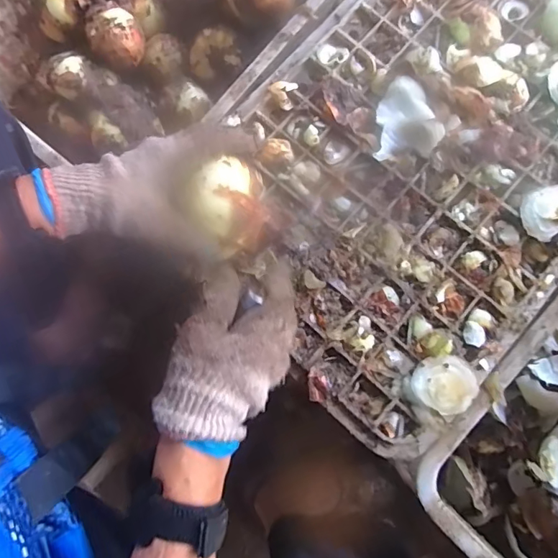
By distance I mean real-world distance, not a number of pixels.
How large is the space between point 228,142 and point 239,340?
15.7cm

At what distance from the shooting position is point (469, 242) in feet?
1.48

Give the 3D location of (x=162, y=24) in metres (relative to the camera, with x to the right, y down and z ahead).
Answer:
(-0.159, -0.348, 0.589)

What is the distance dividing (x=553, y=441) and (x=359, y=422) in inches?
13.26

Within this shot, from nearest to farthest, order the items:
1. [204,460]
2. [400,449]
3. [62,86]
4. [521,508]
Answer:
[204,460], [400,449], [62,86], [521,508]

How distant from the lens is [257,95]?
463 millimetres

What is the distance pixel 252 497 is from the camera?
2.130 feet

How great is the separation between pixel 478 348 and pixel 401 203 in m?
0.15

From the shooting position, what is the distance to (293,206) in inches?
17.68

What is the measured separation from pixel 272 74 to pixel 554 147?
0.29 meters

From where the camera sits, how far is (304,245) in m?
0.44

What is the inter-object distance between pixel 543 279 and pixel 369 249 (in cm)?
16.3

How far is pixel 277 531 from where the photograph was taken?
1.809 feet

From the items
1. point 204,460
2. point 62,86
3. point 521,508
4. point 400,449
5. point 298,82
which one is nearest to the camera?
point 204,460

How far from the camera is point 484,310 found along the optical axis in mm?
438

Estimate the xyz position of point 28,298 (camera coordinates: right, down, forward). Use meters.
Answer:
(-0.248, 0.018, 0.445)

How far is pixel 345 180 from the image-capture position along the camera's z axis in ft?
1.49

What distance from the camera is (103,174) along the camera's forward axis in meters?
0.32

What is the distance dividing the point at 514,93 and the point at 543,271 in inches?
7.19

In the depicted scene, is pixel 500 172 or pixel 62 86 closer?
pixel 500 172

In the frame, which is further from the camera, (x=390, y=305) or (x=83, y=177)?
(x=390, y=305)

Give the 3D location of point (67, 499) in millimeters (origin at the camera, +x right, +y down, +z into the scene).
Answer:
(-148, 153, 331)

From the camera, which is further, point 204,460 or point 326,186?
point 326,186
